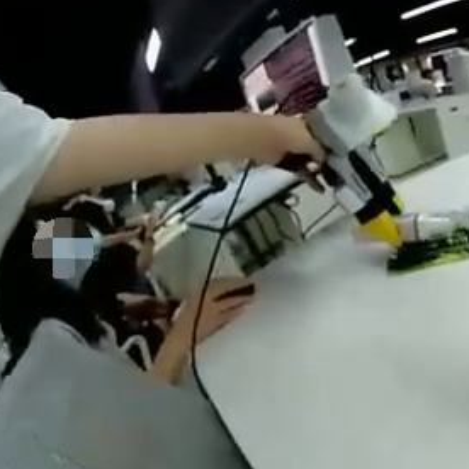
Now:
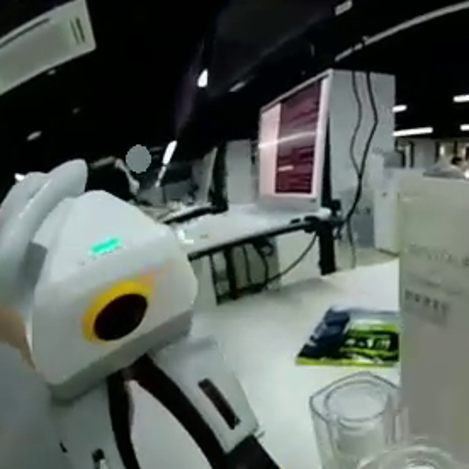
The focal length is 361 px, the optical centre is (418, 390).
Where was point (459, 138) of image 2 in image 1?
[419, 51]
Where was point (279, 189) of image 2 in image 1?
hidden
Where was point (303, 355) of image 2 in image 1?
[392, 269]
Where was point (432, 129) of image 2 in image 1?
[389, 51]
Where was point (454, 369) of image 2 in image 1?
out of view
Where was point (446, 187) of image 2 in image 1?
out of view
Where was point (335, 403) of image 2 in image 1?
out of view
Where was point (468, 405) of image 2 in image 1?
out of view
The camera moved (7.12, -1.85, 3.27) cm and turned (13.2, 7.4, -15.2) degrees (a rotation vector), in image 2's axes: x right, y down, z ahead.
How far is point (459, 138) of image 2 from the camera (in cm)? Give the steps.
Match in image 1: (419, 51)
Lens distortion: too large to triangulate
Estimated depth ≈ 451.5 cm
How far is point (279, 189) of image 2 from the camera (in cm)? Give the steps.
Match in image 1: hidden, so can't triangulate
Estimated depth ≈ 59.0 cm
